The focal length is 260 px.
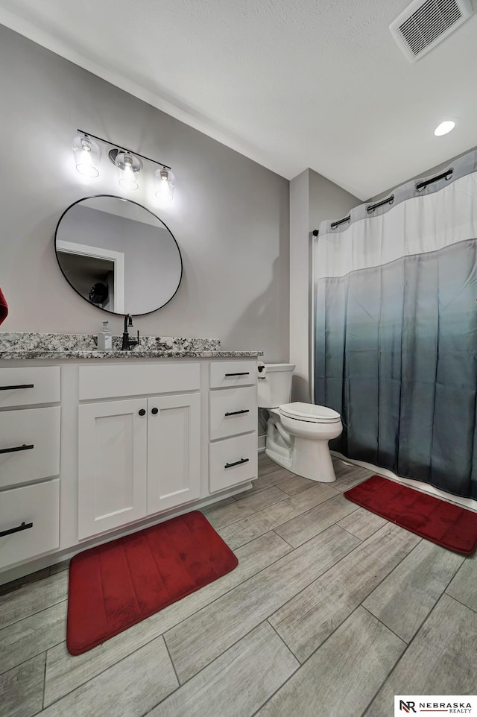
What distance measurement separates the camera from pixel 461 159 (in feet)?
4.71

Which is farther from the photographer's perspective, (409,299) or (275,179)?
(275,179)

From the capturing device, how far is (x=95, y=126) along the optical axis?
147cm

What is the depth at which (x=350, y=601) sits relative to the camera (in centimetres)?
91

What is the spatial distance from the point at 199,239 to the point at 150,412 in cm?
126

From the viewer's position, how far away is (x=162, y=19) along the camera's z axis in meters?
1.23

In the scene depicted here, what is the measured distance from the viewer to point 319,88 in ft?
5.07

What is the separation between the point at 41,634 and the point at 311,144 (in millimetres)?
2937

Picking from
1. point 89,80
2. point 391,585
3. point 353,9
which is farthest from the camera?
point 89,80

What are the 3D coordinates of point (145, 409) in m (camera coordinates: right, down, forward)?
(-0.41, 0.23, 1.17)

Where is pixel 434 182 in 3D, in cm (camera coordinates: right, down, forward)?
(118, -106, 157)

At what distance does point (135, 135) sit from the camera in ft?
5.21

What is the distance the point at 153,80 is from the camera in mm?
1511

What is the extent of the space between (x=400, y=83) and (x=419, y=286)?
1.16 m

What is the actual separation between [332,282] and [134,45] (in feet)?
5.89

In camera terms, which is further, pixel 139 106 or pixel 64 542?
pixel 139 106

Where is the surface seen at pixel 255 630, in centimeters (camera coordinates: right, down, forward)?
(5, 85, 82)

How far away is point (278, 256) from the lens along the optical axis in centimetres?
226

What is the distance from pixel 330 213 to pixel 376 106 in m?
0.76

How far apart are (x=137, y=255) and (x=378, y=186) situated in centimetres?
232

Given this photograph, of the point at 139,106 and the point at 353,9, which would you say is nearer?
the point at 353,9

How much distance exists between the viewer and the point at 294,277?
2301 mm

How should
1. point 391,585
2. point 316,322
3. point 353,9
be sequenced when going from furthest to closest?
point 316,322 > point 353,9 > point 391,585
